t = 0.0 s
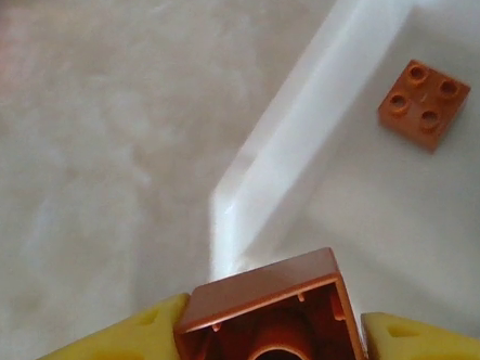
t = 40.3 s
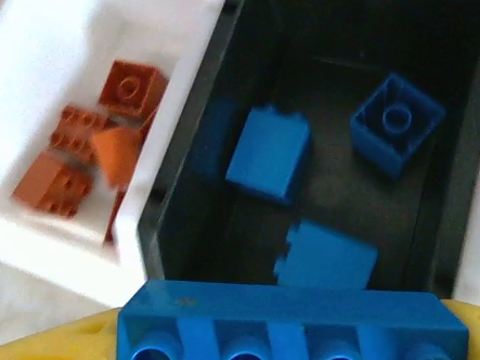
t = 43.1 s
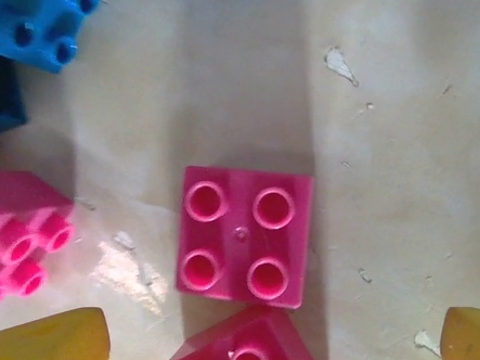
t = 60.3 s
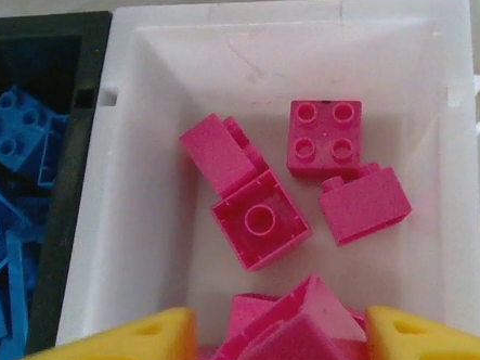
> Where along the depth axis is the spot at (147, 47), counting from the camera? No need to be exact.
Roughly 0.15m.
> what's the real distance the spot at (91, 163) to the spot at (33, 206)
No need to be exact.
0.06m
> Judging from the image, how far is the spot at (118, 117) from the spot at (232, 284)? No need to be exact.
Just about 0.09m.
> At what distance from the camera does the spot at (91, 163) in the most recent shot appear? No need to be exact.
0.14m or so.
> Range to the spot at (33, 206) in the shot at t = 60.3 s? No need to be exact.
Approximately 0.19m.
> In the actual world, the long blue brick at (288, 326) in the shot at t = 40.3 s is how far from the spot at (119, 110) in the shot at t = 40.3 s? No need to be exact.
My estimate is 0.21m.
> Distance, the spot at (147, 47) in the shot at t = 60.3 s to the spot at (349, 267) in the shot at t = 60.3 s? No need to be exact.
About 0.12m.
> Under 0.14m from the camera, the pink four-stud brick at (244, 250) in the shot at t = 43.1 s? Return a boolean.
True
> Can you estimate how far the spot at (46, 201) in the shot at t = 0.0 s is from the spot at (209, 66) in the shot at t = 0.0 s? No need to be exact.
That's roughly 0.14m.
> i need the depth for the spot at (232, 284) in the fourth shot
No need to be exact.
That's 0.20m.
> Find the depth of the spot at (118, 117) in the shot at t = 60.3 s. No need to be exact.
Looks like 0.14m.
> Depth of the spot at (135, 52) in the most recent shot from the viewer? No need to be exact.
The depth is 0.15m.
